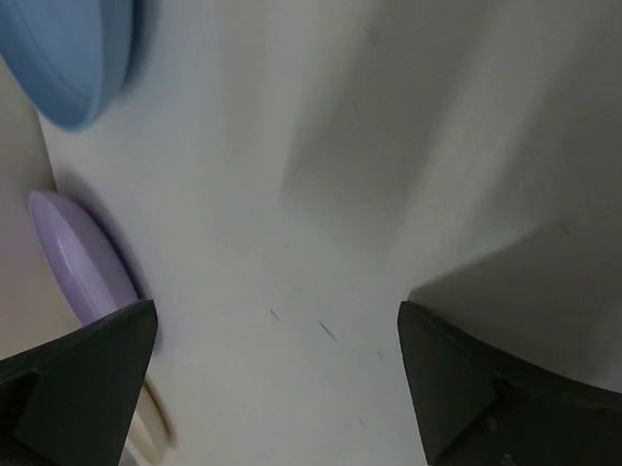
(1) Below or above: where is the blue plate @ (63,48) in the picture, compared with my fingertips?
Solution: above
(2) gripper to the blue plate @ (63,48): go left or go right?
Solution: left
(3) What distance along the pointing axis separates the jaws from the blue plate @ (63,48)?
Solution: 19.1 centimeters
